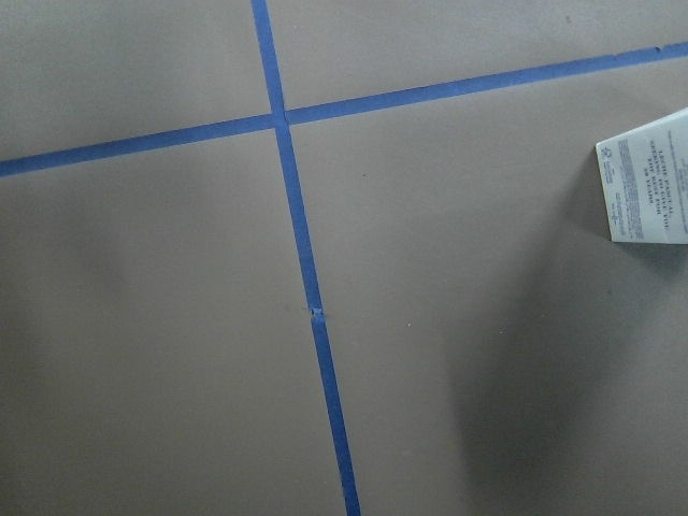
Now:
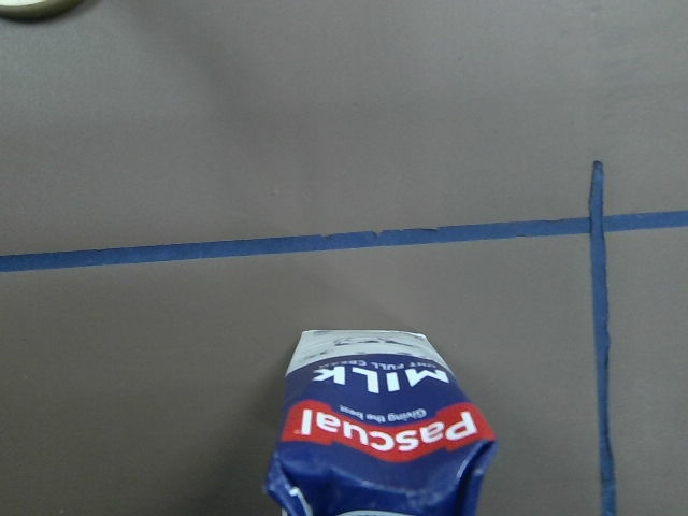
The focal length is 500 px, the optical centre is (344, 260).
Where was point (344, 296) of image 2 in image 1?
[636, 106]
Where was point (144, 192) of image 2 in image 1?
[458, 31]
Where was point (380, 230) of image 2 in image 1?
[662, 45]
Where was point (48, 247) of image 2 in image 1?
[378, 89]
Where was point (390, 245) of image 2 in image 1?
[671, 58]
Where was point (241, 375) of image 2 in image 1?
[554, 185]
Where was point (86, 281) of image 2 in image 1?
[414, 116]
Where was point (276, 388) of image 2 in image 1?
[585, 193]
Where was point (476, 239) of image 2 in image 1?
out of view
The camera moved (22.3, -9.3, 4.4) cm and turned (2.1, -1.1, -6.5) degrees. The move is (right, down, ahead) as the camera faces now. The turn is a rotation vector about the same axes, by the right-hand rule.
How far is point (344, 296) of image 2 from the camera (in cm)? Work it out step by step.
Match in image 1: (636, 106)
Lens distortion: small
Without the rotation = (636, 106) rotated by (-2.1, 1.1, 6.5) degrees = (661, 159)
Parallax in x = 661 - 344 = 317 px
Pixels from centre = 661 - 344 = 317 px
Depth = (focal length · move right - pixels from centre · move ahead) / parallax = (500 · 22.3 - 317 · 4.4) / 317 = (11150 - 1394.8) / 317 = 9755.2 / 317 = 30.8 cm
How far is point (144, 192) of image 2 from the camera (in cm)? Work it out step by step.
Match in image 1: (458, 31)
Lens distortion: small
Without the rotation = (458, 31) rotated by (-2.1, 1.1, 6.5) degrees = (490, 66)
Parallax in x = 490 - 144 = 346 px
Pixels from centre = 490 - 344 = 146 px
Depth = (focal length · move right - pixels from centre · move ahead) / parallax = (500 · 22.3 - 146 · 4.4) / 346 = (11150 - 642.4) / 346 = 10507.6 / 346 = 30.4 cm
